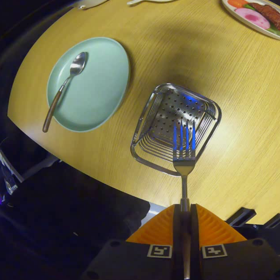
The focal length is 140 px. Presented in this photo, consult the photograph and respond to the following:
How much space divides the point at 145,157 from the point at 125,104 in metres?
0.120

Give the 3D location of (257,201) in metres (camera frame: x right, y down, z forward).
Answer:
(0.268, 0.174, 0.225)

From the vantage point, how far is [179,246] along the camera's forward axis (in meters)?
0.063

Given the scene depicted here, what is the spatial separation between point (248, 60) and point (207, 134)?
0.573 ft

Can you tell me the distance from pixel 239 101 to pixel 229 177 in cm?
16.9

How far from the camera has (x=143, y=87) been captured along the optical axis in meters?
0.234

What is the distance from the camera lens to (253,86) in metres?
0.165

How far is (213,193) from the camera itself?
0.822ft

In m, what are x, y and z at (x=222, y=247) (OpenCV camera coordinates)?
(0.038, 0.070, 0.047)

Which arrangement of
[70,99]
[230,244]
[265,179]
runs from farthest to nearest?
[70,99] > [265,179] > [230,244]

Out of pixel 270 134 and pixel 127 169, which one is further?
pixel 127 169

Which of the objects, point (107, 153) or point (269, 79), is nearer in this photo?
point (269, 79)

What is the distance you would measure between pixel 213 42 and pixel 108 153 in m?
0.310

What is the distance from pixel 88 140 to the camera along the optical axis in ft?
0.973

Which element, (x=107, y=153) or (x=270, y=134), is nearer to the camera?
(x=270, y=134)

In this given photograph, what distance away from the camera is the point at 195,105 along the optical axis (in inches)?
8.19

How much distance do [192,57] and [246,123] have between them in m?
0.163

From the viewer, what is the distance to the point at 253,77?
16.0 centimetres

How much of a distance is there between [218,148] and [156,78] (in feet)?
0.585

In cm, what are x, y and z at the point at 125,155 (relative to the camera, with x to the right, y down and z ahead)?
(-3.0, 3.4, 27.8)

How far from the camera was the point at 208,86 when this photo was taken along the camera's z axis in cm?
19.6

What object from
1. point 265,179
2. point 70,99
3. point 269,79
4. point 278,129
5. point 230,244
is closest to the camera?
point 230,244

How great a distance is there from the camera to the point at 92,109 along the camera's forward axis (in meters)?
0.269
